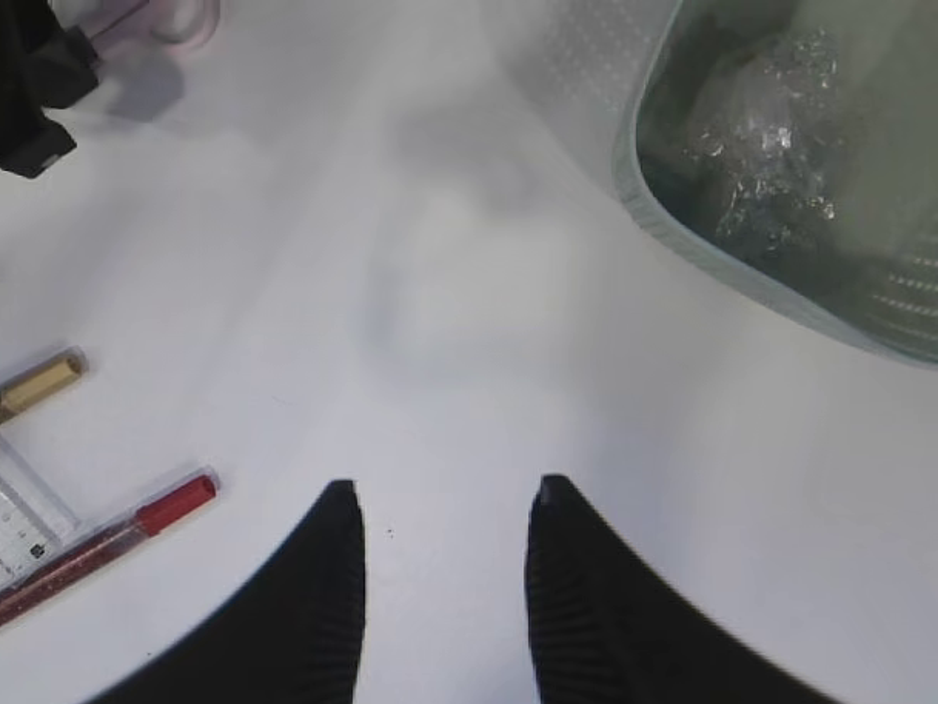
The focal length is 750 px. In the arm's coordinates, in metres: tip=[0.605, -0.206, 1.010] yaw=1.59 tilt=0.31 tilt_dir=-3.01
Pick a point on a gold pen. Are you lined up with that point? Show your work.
Gold pen: pixel (22, 393)
Where the gripper would land: (449, 339)
Error right in the image ≈ -0.185 m
Error up in the image ≈ -0.022 m
Image right, in the arm's axes = (cos(yaw), sin(yaw)) = (cos(1.59), sin(1.59)) = (-0.019, 1.000)
Image up, in the arm's axes = (-sin(yaw), cos(yaw)) = (-1.000, -0.019)
Move = error right · image right + error up · image up = -0.185 · (-0.019, 1.000) + (-0.022) · (-1.000, -0.019) = (0.026, -0.185) m
Target = tip + move = (0.605, -0.206) + (0.026, -0.185) = (0.631, -0.391) m
Length of the move = √(0.026² + (-0.185)²) = 0.187 m
Lined up (within 0.02 m)? 0.187 ≥ 0.02, so no
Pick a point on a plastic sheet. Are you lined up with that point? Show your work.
Plastic sheet: pixel (761, 116)
Where the gripper would land: (449, 339)
Error right in the image ≈ 0.120 m
Error up in the image ≈ 0.090 m
Image right, in the arm's axes = (cos(yaw), sin(yaw)) = (cos(1.59), sin(1.59)) = (-0.019, 1.000)
Image up, in the arm's axes = (-sin(yaw), cos(yaw)) = (-1.000, -0.019)
Move = error right · image right + error up · image up = 0.120 · (-0.019, 1.000) + 0.090 · (-1.000, -0.019) = (-0.092, 0.118) m
Target = tip + move = (0.605, -0.206) + (-0.092, 0.118) = (0.513, -0.088) m
Length of the move = √((-0.092)² + 0.118²) = 0.150 m
Lined up (within 0.02 m)? 0.150 ≥ 0.02, so no
